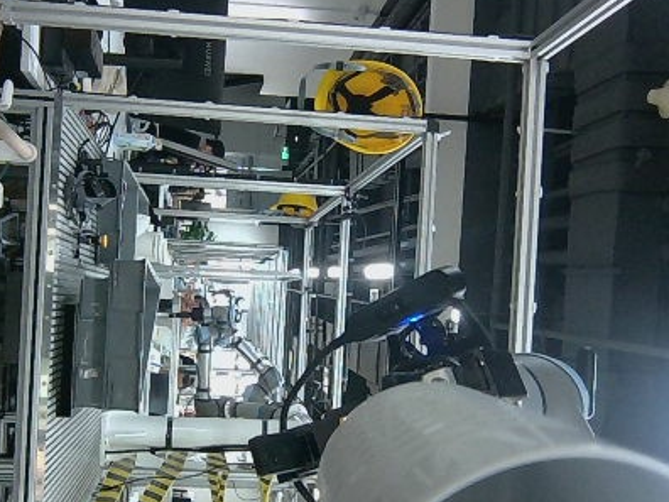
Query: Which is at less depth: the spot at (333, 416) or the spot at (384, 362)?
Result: the spot at (333, 416)
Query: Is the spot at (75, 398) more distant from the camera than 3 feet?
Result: yes
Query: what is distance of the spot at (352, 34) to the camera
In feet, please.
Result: 4 feet
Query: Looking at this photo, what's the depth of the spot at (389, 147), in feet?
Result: 7 feet
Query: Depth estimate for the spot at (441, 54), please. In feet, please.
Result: 5 feet
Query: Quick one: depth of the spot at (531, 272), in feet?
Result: 5 feet
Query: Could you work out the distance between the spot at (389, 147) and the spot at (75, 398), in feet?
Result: 3 feet
